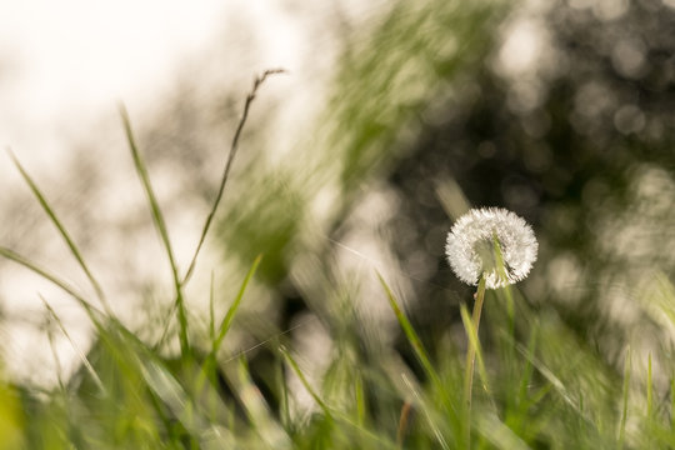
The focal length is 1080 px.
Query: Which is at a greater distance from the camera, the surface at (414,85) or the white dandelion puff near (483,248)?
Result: white dandelion puff near (483,248)
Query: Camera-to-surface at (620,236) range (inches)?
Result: 18.3
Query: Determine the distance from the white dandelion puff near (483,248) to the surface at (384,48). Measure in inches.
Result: 6.8
